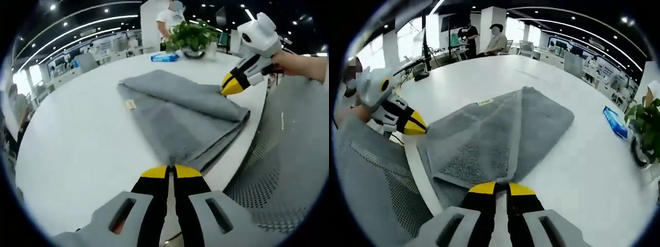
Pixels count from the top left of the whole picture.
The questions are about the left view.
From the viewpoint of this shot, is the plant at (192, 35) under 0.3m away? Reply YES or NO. NO
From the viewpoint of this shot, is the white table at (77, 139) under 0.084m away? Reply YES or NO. NO
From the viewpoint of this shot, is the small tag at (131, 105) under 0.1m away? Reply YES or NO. NO
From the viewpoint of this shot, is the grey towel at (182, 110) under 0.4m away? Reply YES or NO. YES
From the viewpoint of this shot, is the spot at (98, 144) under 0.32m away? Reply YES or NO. YES
